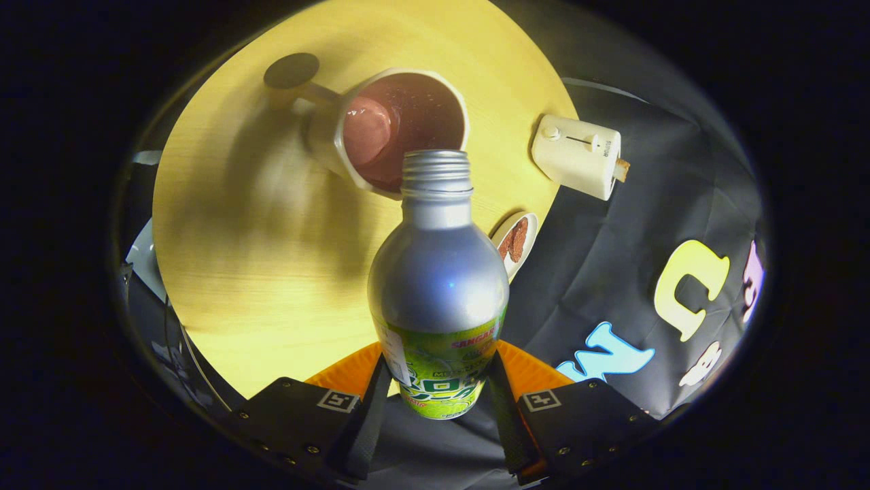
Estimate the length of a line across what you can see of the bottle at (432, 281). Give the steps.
Actual span ~ 6.0 cm
Edge pixels: (371, 267), (508, 299)
Span in the image = sqrt((508 - 371)**2 + (299 - 267)**2) = 141 px
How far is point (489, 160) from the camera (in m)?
0.324
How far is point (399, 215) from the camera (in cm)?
26.9
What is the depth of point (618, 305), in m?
0.491
